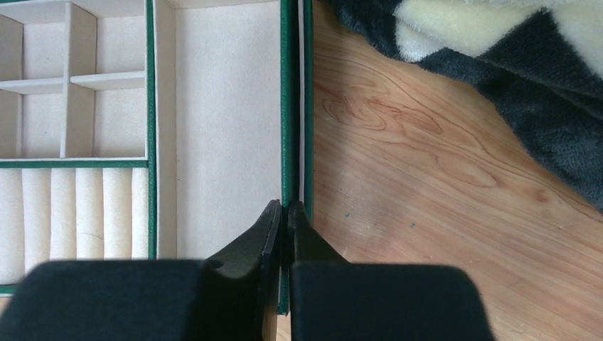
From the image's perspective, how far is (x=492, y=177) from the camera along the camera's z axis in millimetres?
206

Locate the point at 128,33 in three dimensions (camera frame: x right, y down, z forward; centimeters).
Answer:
(-9.3, -7.4, 16.5)

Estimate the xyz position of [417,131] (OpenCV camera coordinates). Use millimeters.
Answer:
(80, -25, 207)

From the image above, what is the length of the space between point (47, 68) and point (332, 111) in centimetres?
17.0

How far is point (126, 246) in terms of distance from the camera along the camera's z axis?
159mm

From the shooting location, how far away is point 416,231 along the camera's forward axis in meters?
0.213

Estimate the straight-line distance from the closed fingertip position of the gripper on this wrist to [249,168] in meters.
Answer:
0.028

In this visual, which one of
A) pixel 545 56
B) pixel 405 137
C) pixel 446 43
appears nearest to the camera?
pixel 545 56

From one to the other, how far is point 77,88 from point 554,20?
20.8cm

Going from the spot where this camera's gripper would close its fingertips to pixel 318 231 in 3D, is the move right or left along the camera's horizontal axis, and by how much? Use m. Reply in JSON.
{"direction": "right", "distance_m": 0.020}

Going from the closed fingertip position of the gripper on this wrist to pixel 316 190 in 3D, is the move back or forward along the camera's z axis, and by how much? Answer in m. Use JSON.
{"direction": "forward", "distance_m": 0.066}

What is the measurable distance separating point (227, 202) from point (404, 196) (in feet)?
0.400

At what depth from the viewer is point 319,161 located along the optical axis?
213 mm

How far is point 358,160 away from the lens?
0.693ft

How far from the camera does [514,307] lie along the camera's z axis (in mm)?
212

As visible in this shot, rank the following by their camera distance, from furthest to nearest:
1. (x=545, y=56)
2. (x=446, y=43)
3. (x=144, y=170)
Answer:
(x=144, y=170)
(x=446, y=43)
(x=545, y=56)

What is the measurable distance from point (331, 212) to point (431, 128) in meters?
0.089

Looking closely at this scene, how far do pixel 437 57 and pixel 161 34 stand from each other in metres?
0.138

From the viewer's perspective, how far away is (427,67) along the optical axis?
6.44 inches

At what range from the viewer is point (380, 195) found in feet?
0.696

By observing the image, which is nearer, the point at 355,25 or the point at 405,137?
the point at 355,25

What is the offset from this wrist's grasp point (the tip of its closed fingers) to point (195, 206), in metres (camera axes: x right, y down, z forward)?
(-0.048, 0.000, 0.009)

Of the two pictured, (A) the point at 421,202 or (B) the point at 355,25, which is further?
(A) the point at 421,202

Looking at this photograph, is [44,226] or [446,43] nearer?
[446,43]

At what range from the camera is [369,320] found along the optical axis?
0.030 metres

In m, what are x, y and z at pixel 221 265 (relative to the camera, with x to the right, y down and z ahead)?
(-0.018, 0.023, 0.073)

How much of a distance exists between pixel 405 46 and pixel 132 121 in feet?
0.495
